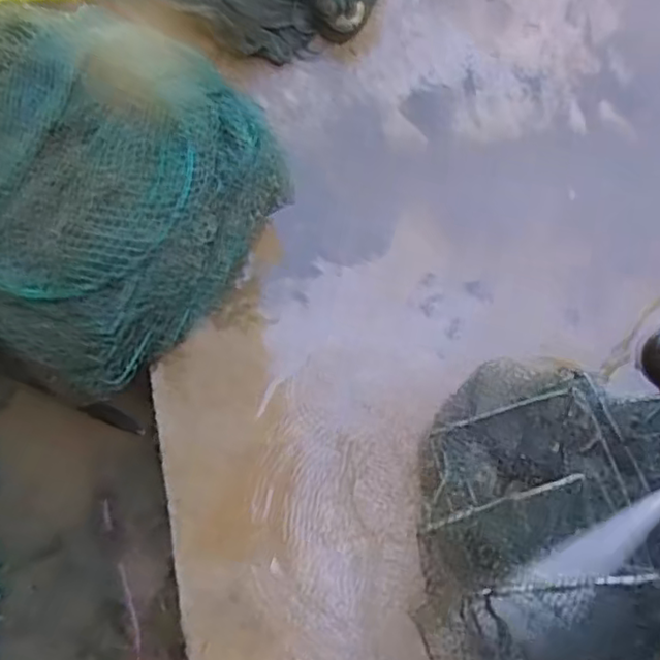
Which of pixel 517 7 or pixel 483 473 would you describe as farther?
pixel 517 7

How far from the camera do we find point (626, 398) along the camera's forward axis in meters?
0.84

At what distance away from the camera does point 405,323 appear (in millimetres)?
902

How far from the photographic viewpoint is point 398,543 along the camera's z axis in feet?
2.81

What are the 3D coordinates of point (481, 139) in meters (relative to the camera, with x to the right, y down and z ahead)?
(0.219, -0.274, 0.947)

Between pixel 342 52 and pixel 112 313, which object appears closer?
pixel 112 313

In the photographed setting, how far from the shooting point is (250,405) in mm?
903

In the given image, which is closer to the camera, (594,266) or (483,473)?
(483,473)

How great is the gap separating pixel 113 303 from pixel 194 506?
0.911 ft

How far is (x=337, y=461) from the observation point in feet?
2.90

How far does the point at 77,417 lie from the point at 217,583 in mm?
340

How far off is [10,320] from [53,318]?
60mm

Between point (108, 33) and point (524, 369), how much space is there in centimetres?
71.1

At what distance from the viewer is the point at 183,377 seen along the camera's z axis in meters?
0.92

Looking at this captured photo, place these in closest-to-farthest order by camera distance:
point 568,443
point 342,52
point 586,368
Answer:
point 568,443, point 586,368, point 342,52

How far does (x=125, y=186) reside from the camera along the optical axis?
85.2 centimetres

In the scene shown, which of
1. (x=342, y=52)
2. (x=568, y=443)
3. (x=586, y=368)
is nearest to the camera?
(x=568, y=443)

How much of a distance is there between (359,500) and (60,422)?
47.3 centimetres

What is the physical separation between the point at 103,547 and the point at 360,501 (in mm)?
387

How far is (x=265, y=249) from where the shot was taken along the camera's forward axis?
92.9 cm

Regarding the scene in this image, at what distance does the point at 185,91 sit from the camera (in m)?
0.87

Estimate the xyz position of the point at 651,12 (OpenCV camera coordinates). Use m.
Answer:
(0.501, -0.495, 0.994)

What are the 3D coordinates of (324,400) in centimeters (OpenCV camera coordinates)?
(-0.6, 9.2, 89.7)
